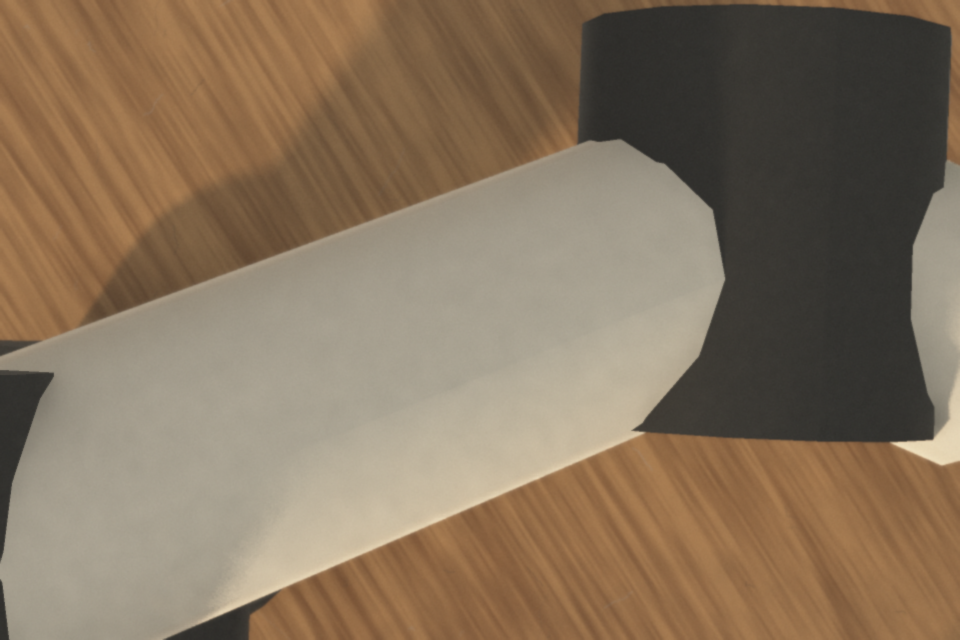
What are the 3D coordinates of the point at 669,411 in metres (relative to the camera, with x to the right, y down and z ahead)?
(0.046, 0.022, 0.515)

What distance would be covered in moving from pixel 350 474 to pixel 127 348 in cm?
5.7

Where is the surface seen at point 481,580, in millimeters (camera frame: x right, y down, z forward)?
(1, 103, 842)

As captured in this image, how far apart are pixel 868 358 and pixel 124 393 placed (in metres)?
0.178

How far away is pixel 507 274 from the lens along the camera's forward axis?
493 millimetres

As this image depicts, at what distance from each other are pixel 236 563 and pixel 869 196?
17.4 centimetres

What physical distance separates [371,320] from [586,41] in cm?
11.2

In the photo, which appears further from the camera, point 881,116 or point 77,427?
point 881,116

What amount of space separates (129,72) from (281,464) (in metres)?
0.405

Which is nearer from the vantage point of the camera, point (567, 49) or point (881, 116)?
point (881, 116)

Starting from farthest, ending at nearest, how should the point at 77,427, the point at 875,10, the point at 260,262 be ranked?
the point at 875,10 → the point at 260,262 → the point at 77,427

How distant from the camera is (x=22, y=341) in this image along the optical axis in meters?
0.703

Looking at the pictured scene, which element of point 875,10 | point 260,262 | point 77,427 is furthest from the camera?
point 875,10

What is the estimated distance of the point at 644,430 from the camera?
51.8cm

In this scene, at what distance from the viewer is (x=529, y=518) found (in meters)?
0.842

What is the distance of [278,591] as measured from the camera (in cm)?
81.1

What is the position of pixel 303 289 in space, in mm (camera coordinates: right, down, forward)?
(-40, -7, 485)

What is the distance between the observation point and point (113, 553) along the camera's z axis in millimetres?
455

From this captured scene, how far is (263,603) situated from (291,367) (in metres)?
0.354

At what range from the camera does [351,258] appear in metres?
0.494

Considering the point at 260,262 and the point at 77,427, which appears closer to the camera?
the point at 77,427

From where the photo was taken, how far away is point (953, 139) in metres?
0.840

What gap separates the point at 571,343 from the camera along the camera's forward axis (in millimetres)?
494
